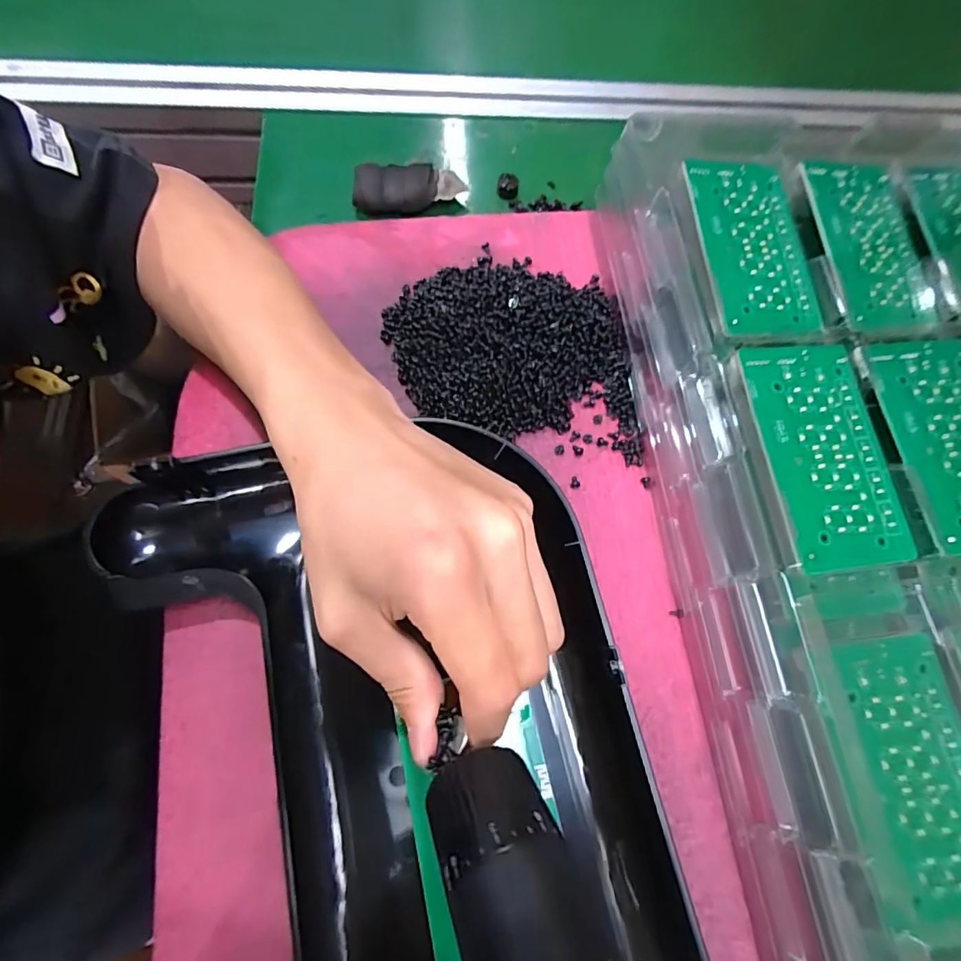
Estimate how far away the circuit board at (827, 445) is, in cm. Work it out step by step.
Endpoints: (792, 345), (859, 569)
Actual span ≈ 10.6 cm
Apparent span = sqrt((859 - 792)^2 + (569 - 345)^2) = 234 px
Focal length ≈ 510 px
Depth = focal length * actual span / apparent span = 510 * 10.6 / 234 = 23.1 cm
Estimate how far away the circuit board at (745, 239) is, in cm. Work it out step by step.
Endpoints: (731, 162), (775, 339)
Actual span ≈ 9.6 cm
Apparent span = sqrt((775 - 731)^2 + (339 - 162)^2) = 182 px
Depth = focal length * actual span / apparent span = 510 * 9.6 / 182 = 26.9 cm
